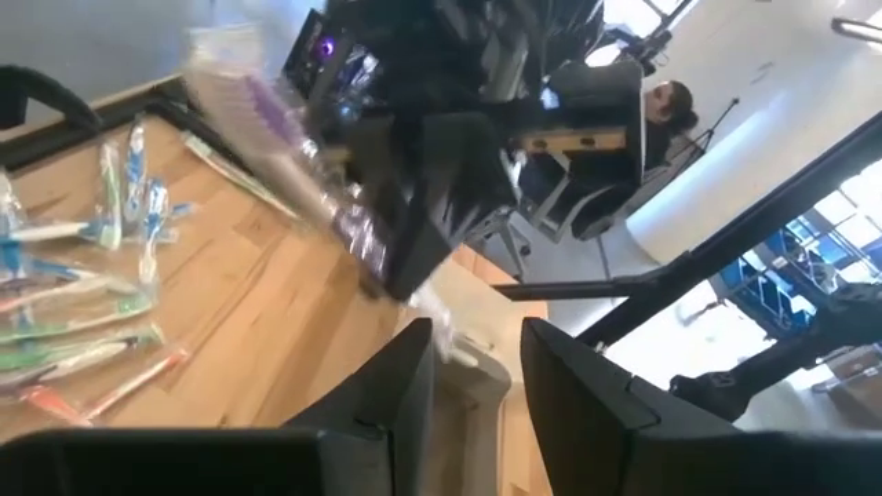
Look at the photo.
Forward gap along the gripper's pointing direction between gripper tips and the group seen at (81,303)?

9.8 inches.

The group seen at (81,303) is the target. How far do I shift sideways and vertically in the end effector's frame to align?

Left: 12.9 inches, down: 4.7 inches.

